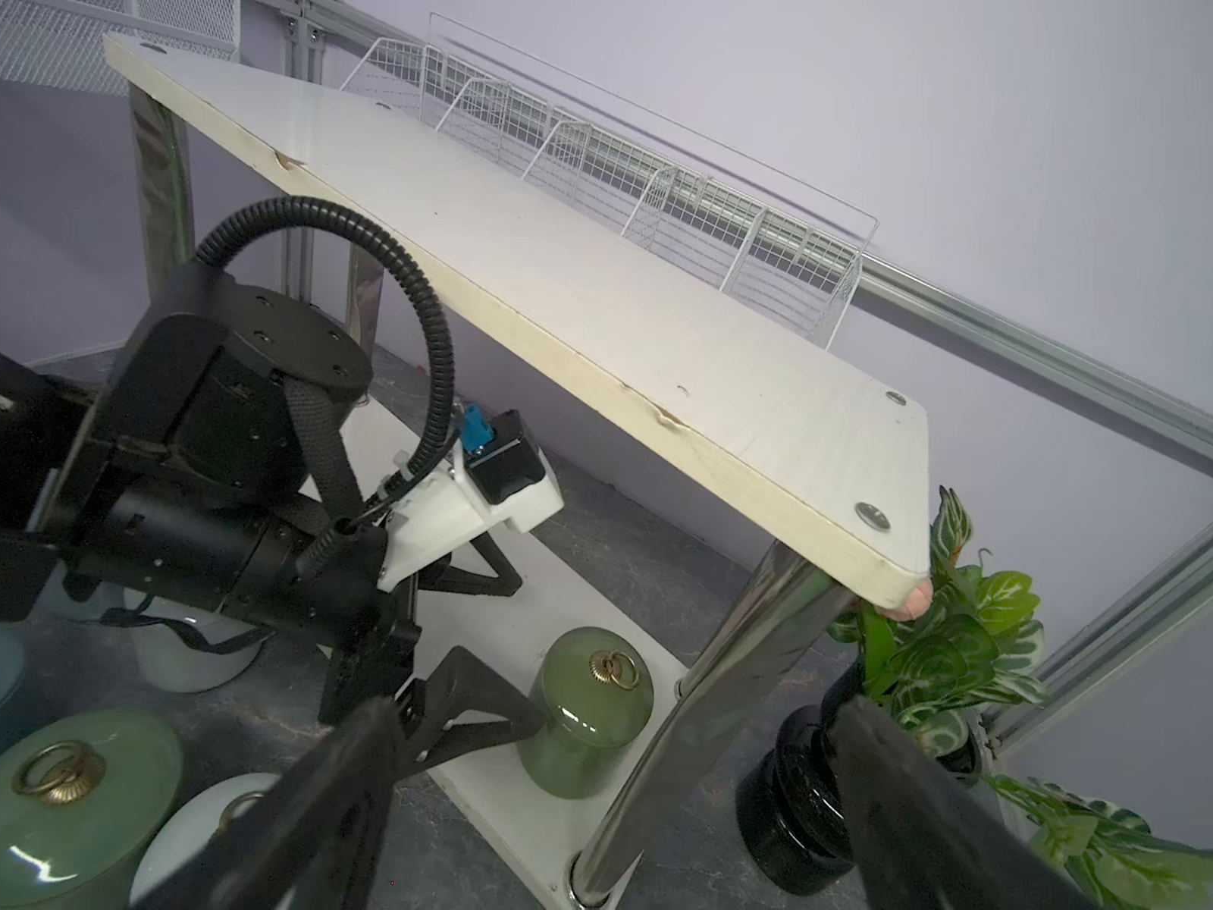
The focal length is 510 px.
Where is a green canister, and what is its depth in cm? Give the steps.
Pixel: (594, 680)
Endpoints: (531, 690), (635, 737)
Apparent size = √((635 - 531)² + (737 - 690)²) = 114 px
Actual size ≈ 7.1 cm
Depth = focal length × actual size / apparent size = 510 × 7.1 / 114 = 31.8 cm
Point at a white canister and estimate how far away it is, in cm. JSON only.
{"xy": [180, 668], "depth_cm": 36.2}
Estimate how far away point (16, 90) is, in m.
0.473
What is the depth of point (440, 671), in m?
0.214
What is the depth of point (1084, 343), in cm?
48.1
